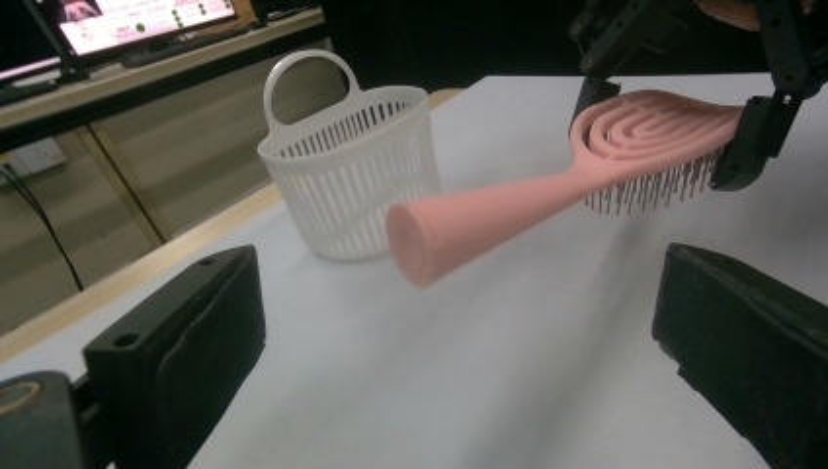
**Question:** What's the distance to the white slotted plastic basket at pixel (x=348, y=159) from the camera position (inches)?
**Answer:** 10.7 in.

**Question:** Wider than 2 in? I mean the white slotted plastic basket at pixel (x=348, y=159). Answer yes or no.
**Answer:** Yes.

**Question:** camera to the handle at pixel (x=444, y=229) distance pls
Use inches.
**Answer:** 5.6 in.

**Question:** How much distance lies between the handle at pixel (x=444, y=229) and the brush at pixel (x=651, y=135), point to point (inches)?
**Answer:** 4.9 in.

